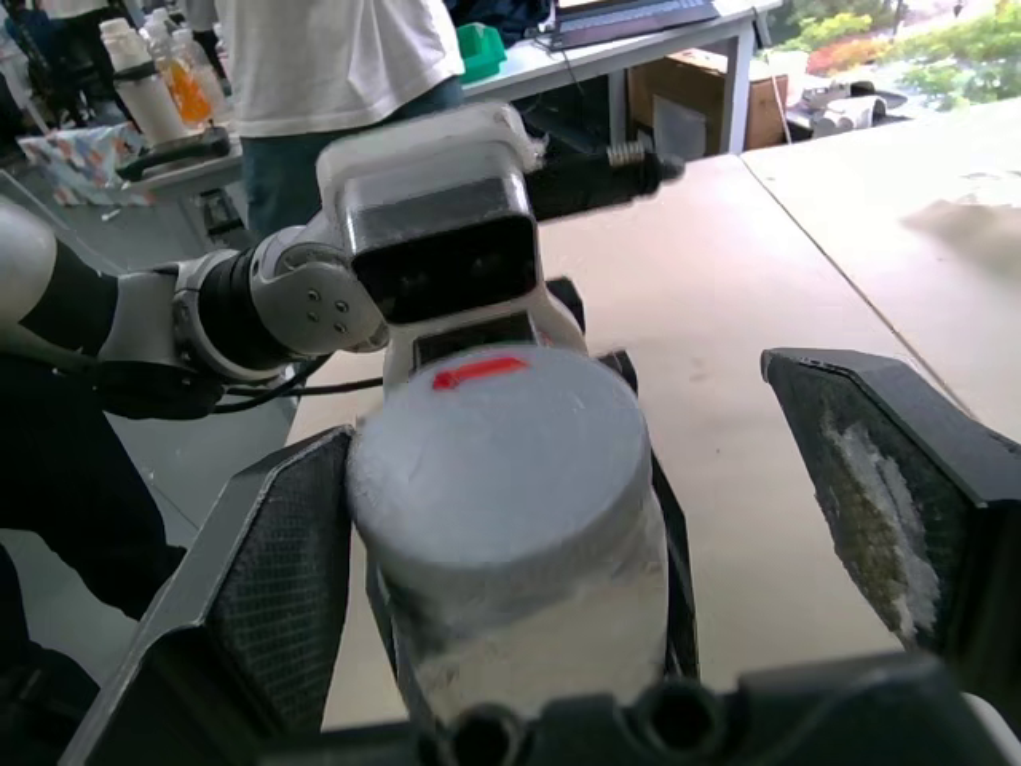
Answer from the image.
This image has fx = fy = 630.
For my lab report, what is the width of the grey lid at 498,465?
4.3 centimeters

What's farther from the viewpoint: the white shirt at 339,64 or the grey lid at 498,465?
The white shirt

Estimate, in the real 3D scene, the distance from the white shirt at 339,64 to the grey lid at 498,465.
98.0 centimeters

